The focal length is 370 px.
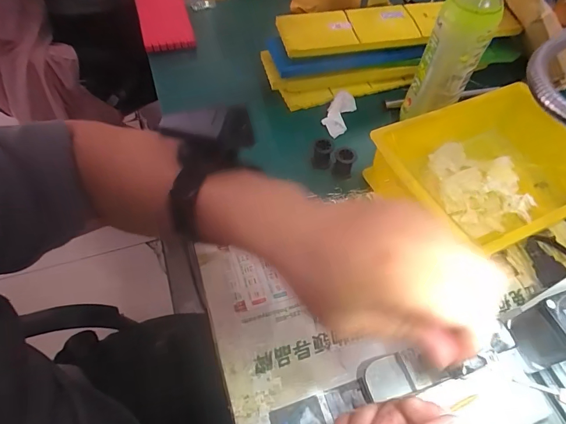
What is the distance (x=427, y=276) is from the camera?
0.586ft

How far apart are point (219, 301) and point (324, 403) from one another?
0.14m

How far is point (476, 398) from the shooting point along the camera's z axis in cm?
30.8

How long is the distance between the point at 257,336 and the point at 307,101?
0.34m

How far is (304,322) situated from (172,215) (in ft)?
0.55

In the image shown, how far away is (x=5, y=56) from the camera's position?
81.6cm

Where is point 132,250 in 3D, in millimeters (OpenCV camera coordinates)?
(-496, 126, 1233)

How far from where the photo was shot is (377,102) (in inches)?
21.99

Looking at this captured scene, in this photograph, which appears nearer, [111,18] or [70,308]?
[70,308]

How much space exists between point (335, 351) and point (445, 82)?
1.103 feet

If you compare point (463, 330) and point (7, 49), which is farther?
point (7, 49)

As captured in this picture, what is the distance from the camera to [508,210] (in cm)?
44.1

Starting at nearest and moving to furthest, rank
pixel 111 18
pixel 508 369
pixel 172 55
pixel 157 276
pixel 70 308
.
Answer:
pixel 508 369 → pixel 70 308 → pixel 172 55 → pixel 111 18 → pixel 157 276

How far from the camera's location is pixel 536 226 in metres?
0.36

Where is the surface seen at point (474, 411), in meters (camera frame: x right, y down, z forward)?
(0.155, 0.161, 0.303)

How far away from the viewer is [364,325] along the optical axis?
202 millimetres

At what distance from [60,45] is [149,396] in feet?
2.66

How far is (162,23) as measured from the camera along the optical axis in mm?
609

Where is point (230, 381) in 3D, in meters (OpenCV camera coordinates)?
(-0.047, 0.153, 0.338)

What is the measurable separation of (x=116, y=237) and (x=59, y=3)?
0.68 metres

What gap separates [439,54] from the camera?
1.407 feet

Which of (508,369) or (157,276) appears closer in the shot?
(508,369)

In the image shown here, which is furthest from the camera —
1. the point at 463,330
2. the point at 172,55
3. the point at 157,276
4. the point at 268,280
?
the point at 157,276
